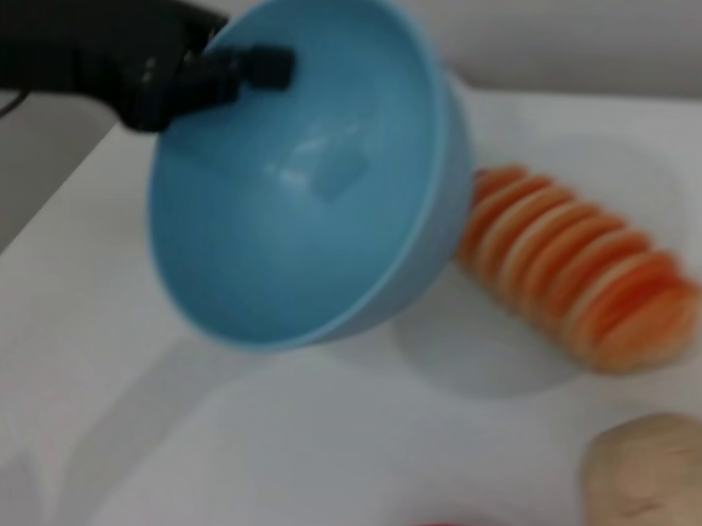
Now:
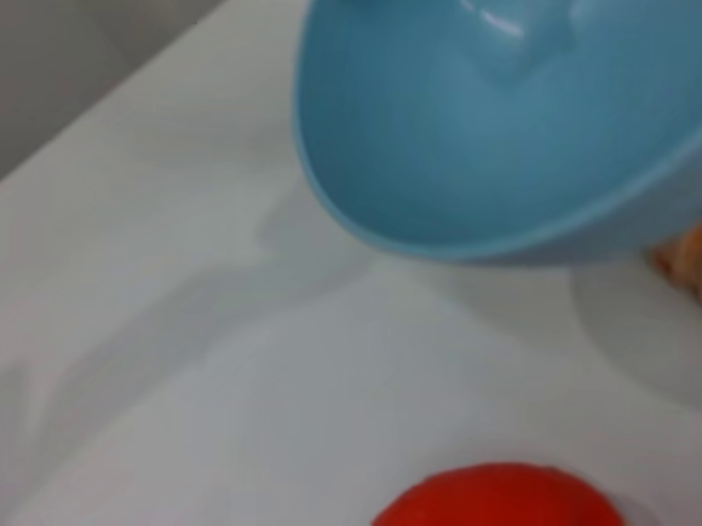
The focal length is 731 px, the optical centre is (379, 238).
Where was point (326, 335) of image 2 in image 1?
[259, 398]
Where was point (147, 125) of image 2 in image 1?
[86, 232]
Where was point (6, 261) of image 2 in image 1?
out of view
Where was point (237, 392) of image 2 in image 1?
[194, 459]
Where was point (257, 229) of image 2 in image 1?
hidden
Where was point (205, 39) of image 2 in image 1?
[127, 143]
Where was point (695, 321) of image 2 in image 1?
[525, 340]
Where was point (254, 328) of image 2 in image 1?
[201, 402]
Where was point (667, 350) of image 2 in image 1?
[507, 366]
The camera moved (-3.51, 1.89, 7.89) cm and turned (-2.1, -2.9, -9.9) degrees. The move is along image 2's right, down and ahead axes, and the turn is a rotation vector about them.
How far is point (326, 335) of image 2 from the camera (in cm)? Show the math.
Same point in image 1: (259, 398)
Lens distortion: small
With the camera's turn undone = (259, 398) rotated by (2.1, 2.9, 9.9) degrees = (274, 350)
Parallax in x = 274 - 326 = -52 px
Pixels from centre = 274 - 379 = -105 px
Depth = (focal length * move right - pixels from centre * move ahead) / parallax = (731 * (-3.51) - (-105) * 7.89) / (-52) = (-2565.81 - (-828.45)) / (-52) = -1737.36 / (-52) = 33.4 cm
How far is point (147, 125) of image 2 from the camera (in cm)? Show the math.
Same point in image 1: (86, 232)
Lens distortion: small
With the camera's turn undone = (86, 232) rotated by (2.1, 2.9, 9.9) degrees = (135, 159)
Parallax in y = 159 - 125 = 34 px
Pixels from centre = 159 - 238 = -79 px
Depth = (focal length * move down - pixels from centre * move ahead) / parallax = (731 * 1.89 - (-79) * 7.89) / 34 = (1381.59 - (-623.31)) / 34 = 2004.9 / 34 = 59.0 cm
